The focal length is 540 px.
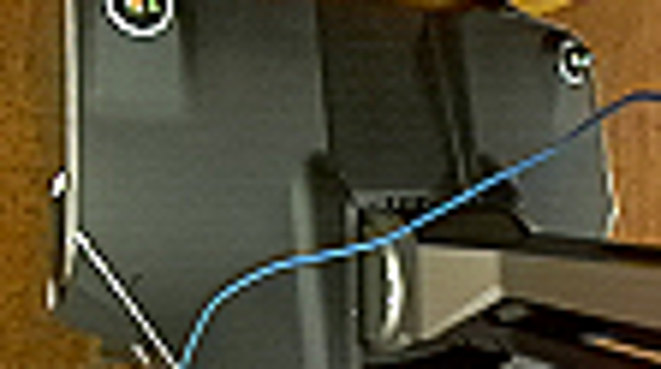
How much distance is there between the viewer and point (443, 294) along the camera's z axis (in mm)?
426

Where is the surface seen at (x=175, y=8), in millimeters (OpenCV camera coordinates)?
(-137, -156, 479)

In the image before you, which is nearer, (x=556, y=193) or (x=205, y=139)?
(x=205, y=139)

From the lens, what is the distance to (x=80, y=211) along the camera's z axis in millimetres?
439

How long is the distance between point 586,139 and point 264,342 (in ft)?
1.597

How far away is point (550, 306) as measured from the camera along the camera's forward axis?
0.332 metres

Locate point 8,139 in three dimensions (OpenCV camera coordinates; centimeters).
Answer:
(-39.2, -5.5, 67.0)

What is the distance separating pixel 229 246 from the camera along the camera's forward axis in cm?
48.1

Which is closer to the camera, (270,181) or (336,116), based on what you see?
(270,181)

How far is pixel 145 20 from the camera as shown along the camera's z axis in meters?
0.466

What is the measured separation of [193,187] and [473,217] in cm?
24.3

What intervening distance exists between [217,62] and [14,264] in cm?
38.8

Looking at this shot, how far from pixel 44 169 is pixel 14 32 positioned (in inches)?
6.82

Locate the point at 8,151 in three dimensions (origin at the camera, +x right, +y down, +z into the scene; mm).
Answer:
(-392, -40, 669)

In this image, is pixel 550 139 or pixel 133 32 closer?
pixel 133 32

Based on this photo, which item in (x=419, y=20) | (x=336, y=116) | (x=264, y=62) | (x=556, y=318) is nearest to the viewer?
(x=556, y=318)

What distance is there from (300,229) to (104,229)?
167 mm

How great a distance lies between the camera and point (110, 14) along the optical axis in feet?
1.489

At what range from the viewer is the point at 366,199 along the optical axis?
566mm

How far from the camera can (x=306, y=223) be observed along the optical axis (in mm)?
504

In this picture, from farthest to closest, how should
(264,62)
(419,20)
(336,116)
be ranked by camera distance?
(419,20), (336,116), (264,62)

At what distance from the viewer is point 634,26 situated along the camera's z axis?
4.061ft

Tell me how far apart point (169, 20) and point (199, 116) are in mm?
86
